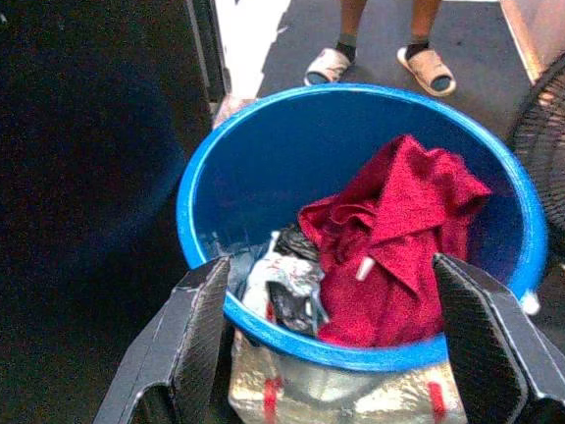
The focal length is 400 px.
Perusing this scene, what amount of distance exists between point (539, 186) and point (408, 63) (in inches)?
39.46

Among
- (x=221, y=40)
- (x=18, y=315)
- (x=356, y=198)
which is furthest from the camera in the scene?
(x=221, y=40)

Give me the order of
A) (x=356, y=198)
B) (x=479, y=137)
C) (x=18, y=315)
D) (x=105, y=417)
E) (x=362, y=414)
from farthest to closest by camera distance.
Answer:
(x=362, y=414) > (x=356, y=198) > (x=479, y=137) > (x=18, y=315) > (x=105, y=417)

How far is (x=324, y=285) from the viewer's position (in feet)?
1.419

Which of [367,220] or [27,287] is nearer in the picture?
[27,287]

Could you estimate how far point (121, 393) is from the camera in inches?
2.61

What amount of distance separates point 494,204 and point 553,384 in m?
0.333

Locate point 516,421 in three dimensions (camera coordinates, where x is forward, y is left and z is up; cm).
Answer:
(6.9, -4.1, -3.6)

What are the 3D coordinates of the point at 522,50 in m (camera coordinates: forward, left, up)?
(1.412, -0.831, 0.559)

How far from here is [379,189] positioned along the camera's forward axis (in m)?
0.443

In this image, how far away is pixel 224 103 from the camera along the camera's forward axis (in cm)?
134.5

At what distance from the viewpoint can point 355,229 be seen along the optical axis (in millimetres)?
422

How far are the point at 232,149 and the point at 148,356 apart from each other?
1.257 feet

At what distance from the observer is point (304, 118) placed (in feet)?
1.578

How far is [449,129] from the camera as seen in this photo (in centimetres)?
41.4

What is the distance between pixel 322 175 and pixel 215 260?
1.482ft

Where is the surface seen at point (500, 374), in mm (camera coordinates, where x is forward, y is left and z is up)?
(73, -40, -30)

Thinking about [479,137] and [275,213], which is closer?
[479,137]

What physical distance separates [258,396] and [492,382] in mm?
515

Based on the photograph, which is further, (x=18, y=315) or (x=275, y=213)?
(x=275, y=213)

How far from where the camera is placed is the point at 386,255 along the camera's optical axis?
15.01 inches

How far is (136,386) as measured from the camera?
0.067 meters

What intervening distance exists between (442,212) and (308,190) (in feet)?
0.693
